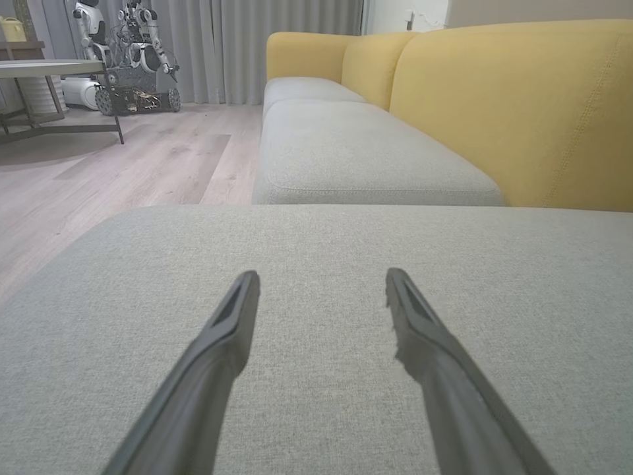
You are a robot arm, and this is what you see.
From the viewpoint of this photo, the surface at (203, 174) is one hundred sixty-two centimetres away.
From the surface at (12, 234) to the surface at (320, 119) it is one hundred ten centimetres.
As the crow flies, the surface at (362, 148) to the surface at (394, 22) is two hundred twelve centimetres.
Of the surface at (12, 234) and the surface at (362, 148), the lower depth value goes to the surface at (362, 148).
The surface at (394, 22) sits two hundred thirty-six centimetres from the camera.
